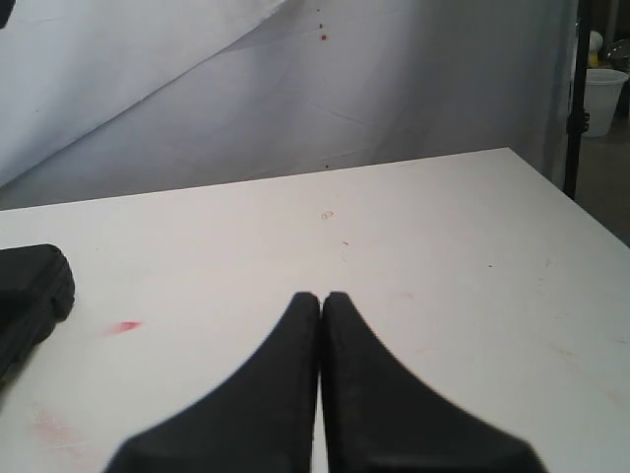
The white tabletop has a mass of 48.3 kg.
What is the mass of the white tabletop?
The white tabletop has a mass of 48.3 kg.

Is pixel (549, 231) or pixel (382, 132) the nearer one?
pixel (549, 231)

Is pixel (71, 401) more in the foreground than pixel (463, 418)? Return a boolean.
False

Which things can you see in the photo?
I can see a white tabletop, a grey backdrop, a black object at the left, a dark gripper, a black pole and a white bucket.

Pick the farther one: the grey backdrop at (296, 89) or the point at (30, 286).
grey backdrop

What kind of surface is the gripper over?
It is over a flat white tabletop with some reddish stains.

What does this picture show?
It shows a mostly bare white tabletop with a few reddish marks, seen past a dark gripper, with a grey backdrop behind it and a black object at the left edge.

